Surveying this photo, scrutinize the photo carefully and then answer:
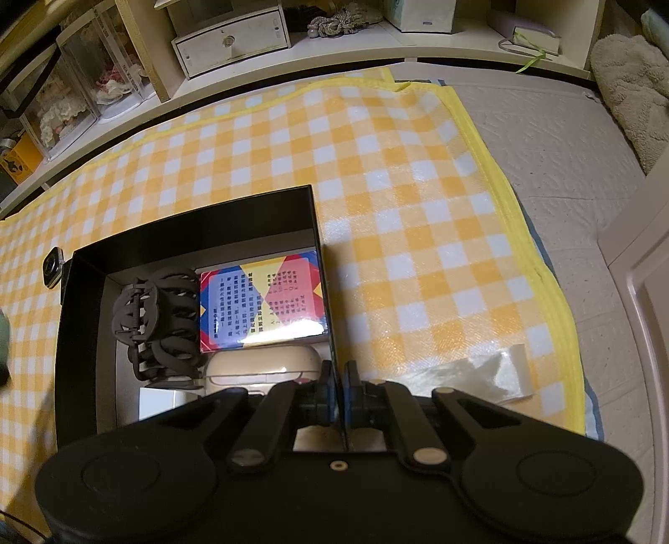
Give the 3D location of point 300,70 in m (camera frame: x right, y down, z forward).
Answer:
(-0.059, -0.297, 0.344)

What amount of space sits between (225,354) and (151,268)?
111mm

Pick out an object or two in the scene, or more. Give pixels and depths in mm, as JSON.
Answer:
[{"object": "black box", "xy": [202, 234], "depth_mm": 196}]

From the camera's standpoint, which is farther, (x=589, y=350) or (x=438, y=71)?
(x=438, y=71)

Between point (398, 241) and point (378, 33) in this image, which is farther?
point (378, 33)

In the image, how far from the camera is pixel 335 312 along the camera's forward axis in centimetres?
20.8

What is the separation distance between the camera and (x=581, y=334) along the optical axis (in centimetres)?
20.3

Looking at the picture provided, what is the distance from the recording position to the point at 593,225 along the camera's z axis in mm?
245

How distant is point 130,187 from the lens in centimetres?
26.6

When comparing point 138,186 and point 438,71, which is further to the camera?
point 438,71

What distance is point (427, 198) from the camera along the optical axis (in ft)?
0.760

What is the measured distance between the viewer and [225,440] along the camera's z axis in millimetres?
66

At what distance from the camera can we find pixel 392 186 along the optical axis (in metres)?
0.239

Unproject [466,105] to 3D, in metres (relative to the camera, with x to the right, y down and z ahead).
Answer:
(0.148, -0.221, 0.306)

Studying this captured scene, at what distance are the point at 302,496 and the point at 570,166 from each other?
0.394 m

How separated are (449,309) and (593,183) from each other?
26.8 cm

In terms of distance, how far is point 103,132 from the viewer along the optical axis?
349 millimetres

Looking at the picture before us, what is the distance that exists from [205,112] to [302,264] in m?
0.254
